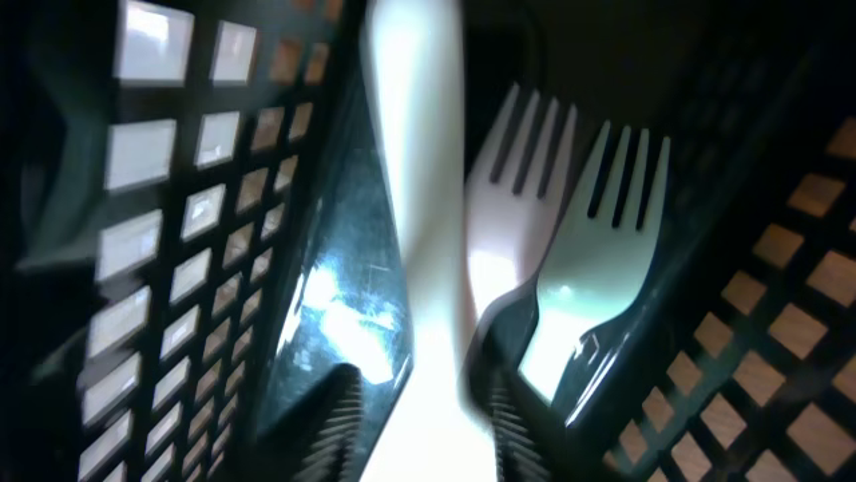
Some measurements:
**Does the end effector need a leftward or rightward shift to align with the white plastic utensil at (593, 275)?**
Right.

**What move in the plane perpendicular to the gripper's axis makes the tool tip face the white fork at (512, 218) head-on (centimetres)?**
2.1 centimetres to the right, then 3.2 centimetres up.

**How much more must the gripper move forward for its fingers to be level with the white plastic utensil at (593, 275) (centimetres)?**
About 2.4 centimetres.

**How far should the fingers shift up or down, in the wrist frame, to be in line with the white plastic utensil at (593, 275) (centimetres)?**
1.8 centimetres up.

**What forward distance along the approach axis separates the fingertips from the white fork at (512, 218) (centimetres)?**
About 2.6 centimetres.

